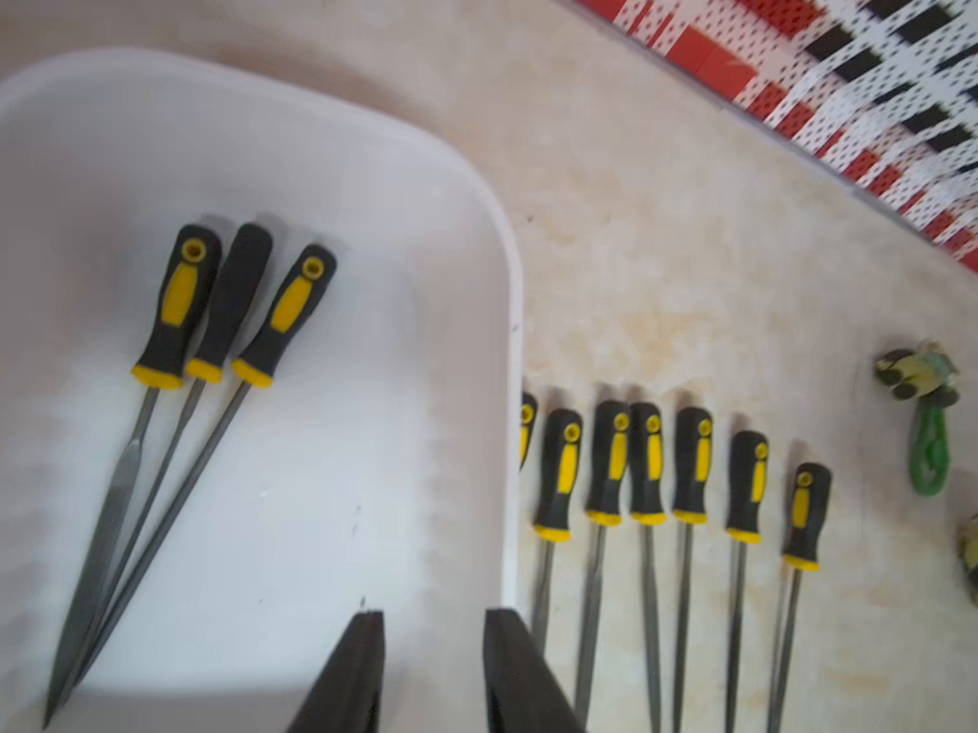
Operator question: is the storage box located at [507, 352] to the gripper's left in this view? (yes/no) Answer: No
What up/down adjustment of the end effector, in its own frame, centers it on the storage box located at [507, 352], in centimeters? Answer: To line the gripper up with the storage box located at [507, 352] in its own frame, it must move 2.8 cm up.
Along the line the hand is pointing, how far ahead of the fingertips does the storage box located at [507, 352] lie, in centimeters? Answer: The axial distance from the jaws to the storage box located at [507, 352] is 8.1 cm.
